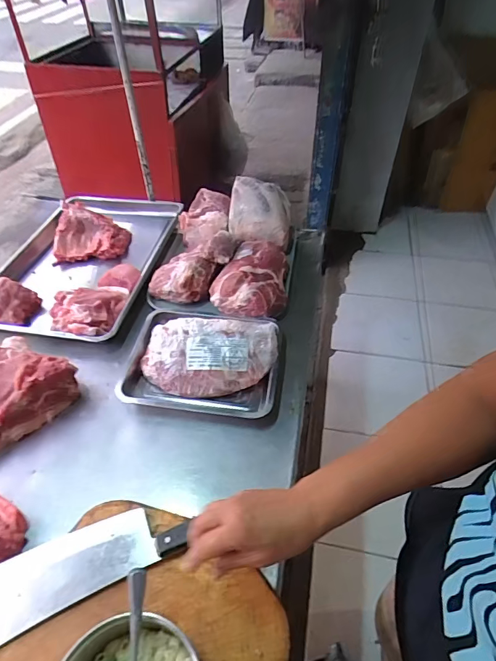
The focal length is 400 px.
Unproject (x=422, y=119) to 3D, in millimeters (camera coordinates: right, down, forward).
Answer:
(926, -1115, 2142)

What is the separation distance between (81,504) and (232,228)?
726 mm

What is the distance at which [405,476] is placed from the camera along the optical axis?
15.82 inches

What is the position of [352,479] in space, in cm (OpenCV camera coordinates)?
(10.6, 15.0, 40.9)

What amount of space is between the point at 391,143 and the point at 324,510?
2161 mm

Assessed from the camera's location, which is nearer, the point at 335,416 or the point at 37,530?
the point at 37,530

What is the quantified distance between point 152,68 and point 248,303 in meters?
1.389

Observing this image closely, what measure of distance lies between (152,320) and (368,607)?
0.962 meters

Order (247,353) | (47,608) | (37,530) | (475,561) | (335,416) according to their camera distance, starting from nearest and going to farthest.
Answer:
(475,561) → (47,608) → (37,530) → (247,353) → (335,416)

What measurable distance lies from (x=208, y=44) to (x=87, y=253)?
1.772 m

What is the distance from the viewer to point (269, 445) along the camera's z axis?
74.2cm

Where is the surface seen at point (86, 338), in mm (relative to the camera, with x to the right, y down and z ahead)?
(-351, 17, 881)

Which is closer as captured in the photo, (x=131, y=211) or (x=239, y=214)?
(x=239, y=214)

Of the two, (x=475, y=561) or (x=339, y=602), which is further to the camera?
(x=339, y=602)

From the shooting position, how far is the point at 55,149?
222.2 cm

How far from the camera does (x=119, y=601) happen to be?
19.01 inches

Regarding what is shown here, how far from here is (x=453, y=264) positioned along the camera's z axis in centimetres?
211.9

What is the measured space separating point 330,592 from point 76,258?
3.786 feet

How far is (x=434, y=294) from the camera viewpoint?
2.025 meters

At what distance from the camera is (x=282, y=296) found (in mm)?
963

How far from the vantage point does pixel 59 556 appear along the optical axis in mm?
523

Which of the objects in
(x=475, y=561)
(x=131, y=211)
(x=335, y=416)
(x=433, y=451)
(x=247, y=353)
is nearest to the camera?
(x=475, y=561)

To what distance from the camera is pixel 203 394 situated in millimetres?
790
